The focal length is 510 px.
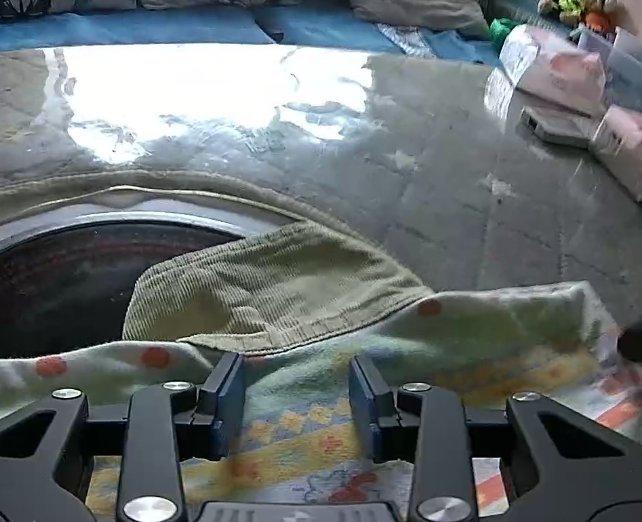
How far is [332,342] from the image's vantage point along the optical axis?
0.184 m

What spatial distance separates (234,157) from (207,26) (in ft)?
4.060

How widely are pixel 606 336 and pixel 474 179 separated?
0.524 ft

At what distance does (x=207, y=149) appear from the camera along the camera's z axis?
0.295m

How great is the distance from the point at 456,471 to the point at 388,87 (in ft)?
1.318

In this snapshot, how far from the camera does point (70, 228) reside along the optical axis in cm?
22.3

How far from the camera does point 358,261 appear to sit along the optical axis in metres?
0.229

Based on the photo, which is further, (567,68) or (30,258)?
(567,68)

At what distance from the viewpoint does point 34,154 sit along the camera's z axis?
255mm

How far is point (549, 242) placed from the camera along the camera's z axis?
31.1cm

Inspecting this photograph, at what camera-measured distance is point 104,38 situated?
3.718ft

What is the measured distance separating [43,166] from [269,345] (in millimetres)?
175

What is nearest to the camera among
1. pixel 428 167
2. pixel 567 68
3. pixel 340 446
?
pixel 340 446

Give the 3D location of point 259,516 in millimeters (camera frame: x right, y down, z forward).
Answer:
(-8, 34, 61)

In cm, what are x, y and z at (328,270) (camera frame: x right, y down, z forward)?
(0.3, 0.4, 22.3)

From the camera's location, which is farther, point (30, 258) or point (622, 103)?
point (622, 103)

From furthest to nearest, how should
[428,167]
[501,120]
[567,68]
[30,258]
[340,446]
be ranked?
[567,68], [501,120], [428,167], [30,258], [340,446]

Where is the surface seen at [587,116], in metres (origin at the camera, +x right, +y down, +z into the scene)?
(0.302, -0.159, 0.496)

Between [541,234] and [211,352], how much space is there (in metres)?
0.241

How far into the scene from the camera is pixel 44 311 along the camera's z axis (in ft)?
0.621

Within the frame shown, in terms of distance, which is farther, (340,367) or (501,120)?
(501,120)

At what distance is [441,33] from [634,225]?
1.607 m

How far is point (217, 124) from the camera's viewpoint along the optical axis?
12.51 inches
